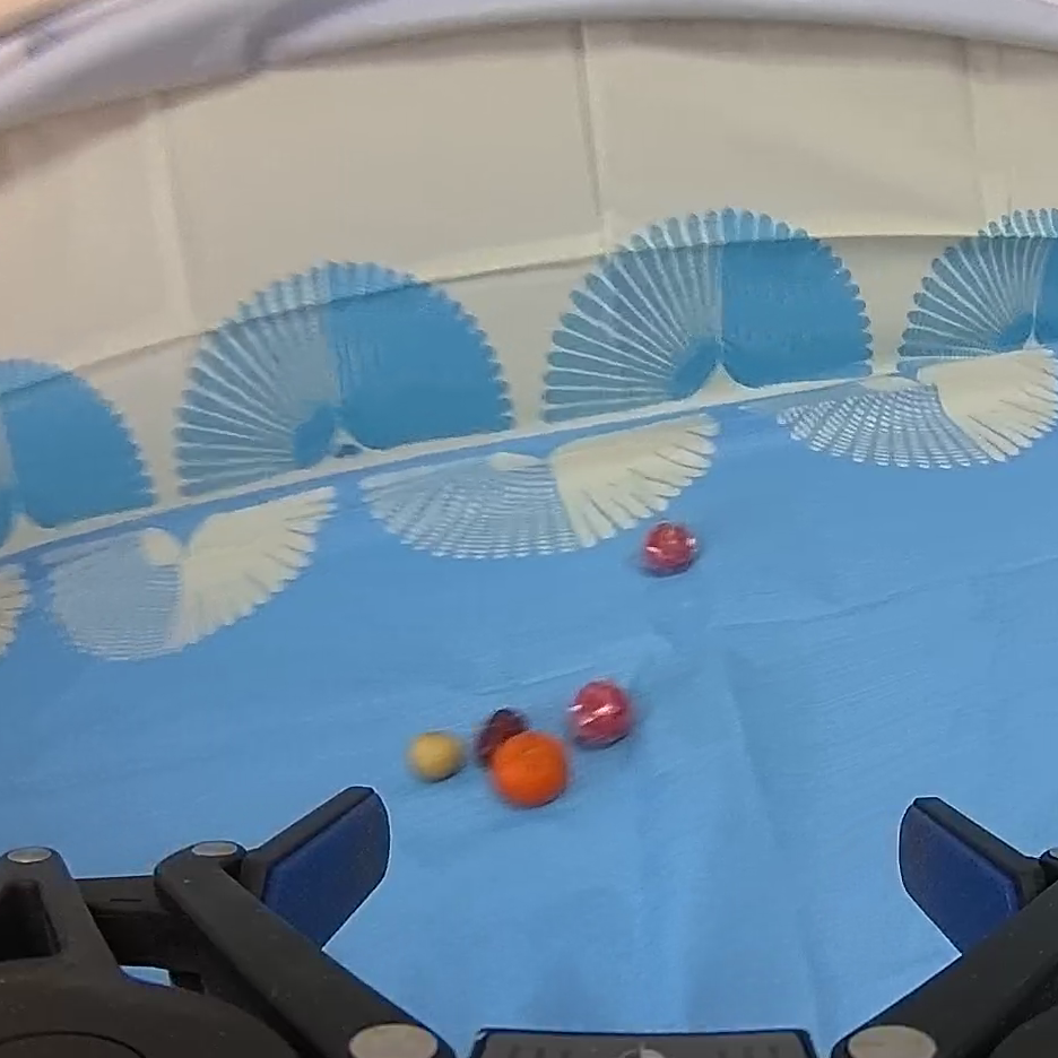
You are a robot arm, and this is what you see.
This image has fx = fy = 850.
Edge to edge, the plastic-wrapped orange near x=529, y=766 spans 37 millimeters.
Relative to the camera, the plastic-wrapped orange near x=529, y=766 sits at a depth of 395 millimeters.
